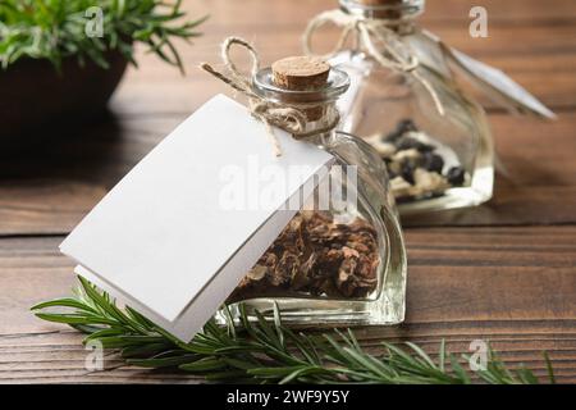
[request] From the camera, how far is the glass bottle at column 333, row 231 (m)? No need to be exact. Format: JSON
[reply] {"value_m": 0.61}
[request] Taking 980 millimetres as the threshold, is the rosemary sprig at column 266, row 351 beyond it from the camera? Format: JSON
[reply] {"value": false}
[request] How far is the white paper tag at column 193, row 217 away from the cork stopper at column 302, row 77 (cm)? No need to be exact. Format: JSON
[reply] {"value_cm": 7}
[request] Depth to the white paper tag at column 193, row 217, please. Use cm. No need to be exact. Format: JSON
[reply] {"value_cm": 58}
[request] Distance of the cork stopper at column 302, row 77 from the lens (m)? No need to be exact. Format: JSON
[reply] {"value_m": 0.59}
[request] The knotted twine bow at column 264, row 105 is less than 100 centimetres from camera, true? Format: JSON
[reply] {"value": true}
